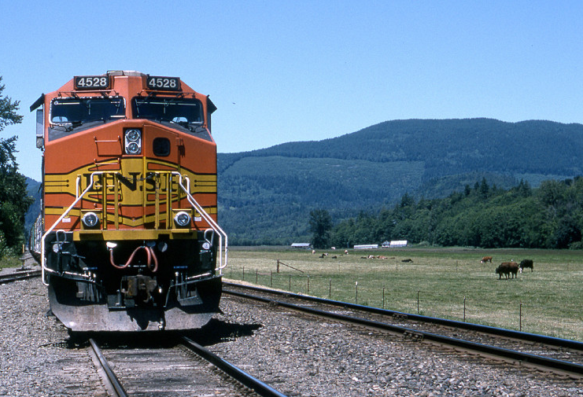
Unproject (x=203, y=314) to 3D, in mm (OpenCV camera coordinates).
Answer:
(-1605, 2120, 13438)

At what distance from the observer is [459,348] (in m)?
13.0

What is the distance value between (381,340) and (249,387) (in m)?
5.22

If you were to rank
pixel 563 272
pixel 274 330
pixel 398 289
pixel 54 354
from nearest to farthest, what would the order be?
pixel 54 354 → pixel 274 330 → pixel 398 289 → pixel 563 272

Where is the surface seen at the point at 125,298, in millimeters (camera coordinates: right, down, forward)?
(-2854, 1718, 12637)

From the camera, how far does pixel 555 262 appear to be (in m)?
78.8

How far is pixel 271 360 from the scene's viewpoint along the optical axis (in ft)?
39.0

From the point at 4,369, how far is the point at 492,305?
20384 millimetres

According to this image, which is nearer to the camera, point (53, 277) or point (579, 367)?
point (579, 367)

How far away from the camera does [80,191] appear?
1301cm

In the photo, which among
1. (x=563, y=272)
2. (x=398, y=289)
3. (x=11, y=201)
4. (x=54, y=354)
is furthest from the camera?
(x=11, y=201)

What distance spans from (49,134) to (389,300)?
18.4 metres

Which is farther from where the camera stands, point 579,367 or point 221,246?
point 221,246

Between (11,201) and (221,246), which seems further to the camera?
(11,201)

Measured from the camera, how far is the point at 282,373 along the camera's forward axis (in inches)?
419

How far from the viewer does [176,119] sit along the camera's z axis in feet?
47.0

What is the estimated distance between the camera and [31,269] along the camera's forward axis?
5516 centimetres

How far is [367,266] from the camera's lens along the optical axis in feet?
239

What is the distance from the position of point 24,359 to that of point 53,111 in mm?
4716

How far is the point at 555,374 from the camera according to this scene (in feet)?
35.3

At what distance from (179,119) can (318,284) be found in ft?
87.2

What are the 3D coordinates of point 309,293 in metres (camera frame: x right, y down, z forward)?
(0.76, 4.01, 31.24)

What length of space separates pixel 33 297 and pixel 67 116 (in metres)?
13.5
